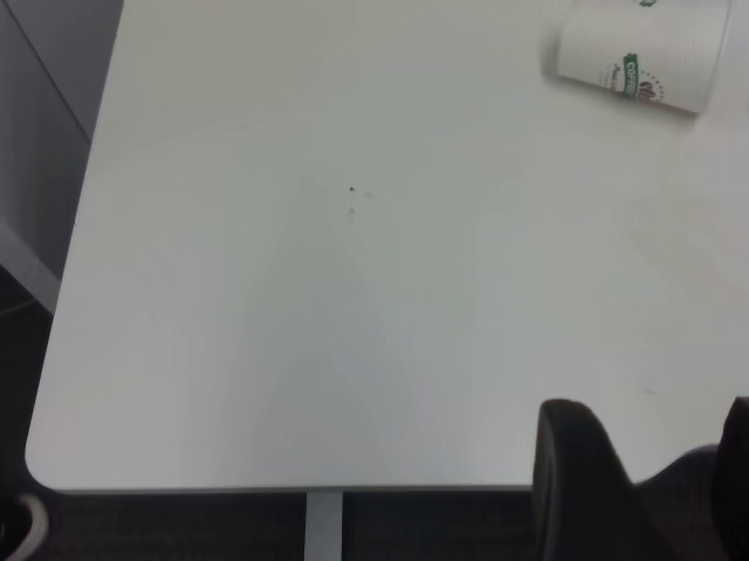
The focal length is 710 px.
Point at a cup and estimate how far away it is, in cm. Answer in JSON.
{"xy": [638, 53], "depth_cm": 55.0}
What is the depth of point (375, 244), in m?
0.555
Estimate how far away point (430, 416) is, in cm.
49.5
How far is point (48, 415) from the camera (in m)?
0.506
